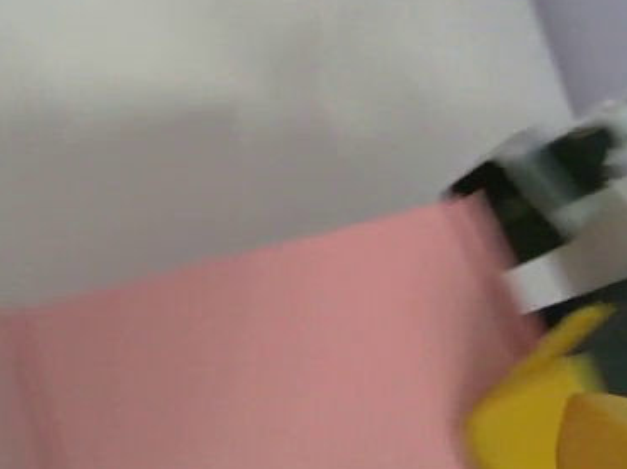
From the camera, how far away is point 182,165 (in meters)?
0.281

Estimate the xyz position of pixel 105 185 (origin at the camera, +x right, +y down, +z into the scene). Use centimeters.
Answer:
(-7.9, -1.9, 24.7)

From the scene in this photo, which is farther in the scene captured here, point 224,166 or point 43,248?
point 224,166

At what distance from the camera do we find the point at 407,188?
42.5 centimetres

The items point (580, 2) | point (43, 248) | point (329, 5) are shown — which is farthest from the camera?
point (580, 2)

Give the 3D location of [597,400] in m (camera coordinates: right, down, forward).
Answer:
(0.037, 0.021, 0.092)

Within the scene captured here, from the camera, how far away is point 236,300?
16.4 centimetres

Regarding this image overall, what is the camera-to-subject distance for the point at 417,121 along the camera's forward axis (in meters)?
0.463

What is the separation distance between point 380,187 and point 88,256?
0.210 meters

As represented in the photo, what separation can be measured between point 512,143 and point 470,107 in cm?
31.3

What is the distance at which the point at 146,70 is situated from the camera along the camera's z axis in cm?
27.8

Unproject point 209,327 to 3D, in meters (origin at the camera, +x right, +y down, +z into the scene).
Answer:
(-0.025, 0.022, 0.157)

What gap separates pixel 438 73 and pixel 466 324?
0.345 metres

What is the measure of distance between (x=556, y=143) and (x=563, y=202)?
0.021 m

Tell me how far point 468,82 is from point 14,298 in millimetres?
435

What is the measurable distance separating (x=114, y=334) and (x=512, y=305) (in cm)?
12.7

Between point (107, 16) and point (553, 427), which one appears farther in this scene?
point (107, 16)

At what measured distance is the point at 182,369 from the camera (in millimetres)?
148

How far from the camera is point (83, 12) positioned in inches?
10.17

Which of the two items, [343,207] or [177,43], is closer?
[177,43]

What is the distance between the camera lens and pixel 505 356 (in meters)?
0.202

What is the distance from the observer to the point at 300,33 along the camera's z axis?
1.240 ft

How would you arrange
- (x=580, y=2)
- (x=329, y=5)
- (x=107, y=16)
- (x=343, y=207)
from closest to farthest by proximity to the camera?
(x=107, y=16)
(x=343, y=207)
(x=329, y=5)
(x=580, y=2)
